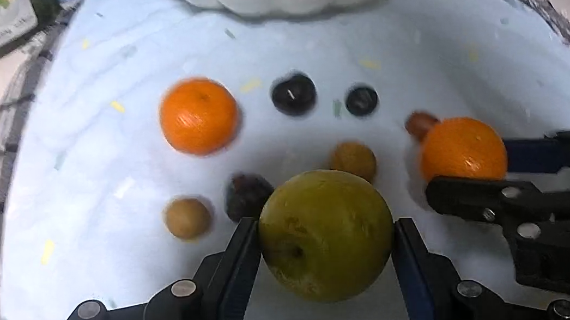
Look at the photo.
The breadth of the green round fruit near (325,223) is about forty-four millimetres.
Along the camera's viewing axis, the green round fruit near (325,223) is ninety-nine millimetres out.
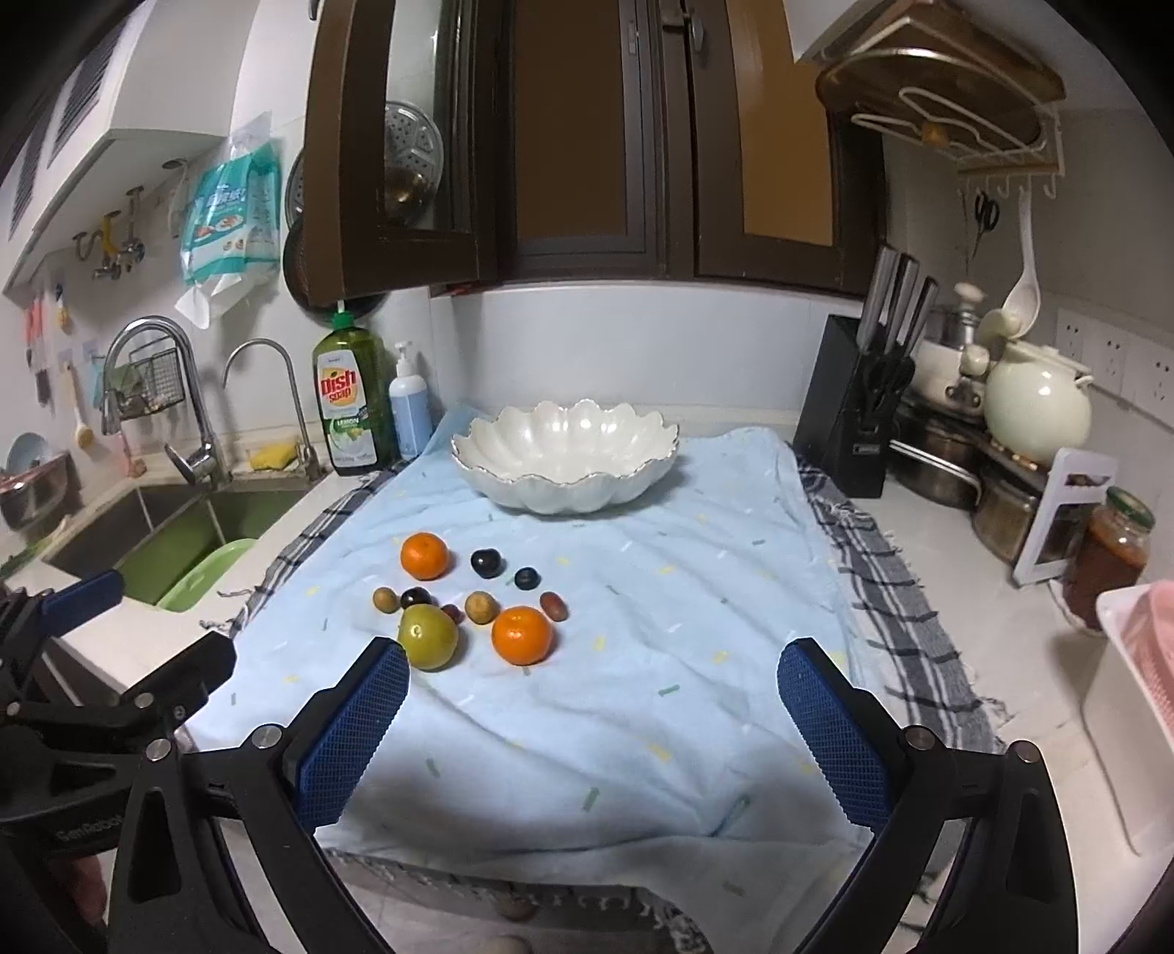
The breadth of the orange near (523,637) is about forty-four millimetres.
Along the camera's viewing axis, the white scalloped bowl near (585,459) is six hundred thirty millimetres out.
